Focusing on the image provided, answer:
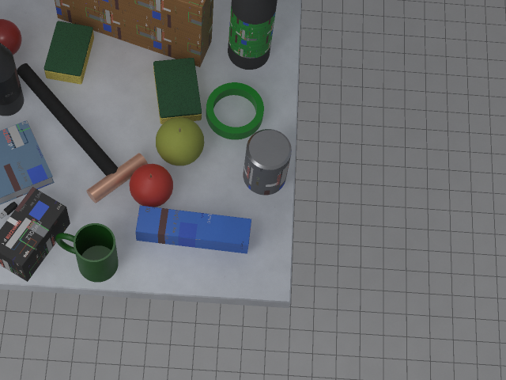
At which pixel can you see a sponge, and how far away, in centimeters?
[177,89], 196.4 centimeters

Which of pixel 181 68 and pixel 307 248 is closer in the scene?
pixel 181 68

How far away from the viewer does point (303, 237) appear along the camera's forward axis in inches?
110.37

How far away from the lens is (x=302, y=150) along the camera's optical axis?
114.19 inches

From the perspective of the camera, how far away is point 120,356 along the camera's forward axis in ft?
8.702

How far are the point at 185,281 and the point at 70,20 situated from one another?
534 mm

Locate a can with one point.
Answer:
(266, 161)

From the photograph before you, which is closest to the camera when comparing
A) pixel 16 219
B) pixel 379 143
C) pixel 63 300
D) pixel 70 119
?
pixel 16 219

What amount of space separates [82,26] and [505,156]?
134.8 centimetres

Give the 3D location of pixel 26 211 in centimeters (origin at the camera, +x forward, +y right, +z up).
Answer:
(180.9, -36.2, -3.5)

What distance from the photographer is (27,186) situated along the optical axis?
1.879 m

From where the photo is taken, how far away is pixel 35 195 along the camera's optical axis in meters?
1.822

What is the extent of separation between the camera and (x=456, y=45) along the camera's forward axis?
3.058 meters

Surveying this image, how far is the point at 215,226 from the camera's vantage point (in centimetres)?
185.4

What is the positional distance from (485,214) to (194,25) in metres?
1.225

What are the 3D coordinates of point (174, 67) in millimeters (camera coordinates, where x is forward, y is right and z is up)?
(1982, -138, 214)

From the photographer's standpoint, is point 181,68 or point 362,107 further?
point 362,107

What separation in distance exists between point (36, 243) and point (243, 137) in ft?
1.338

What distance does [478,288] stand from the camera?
9.107ft
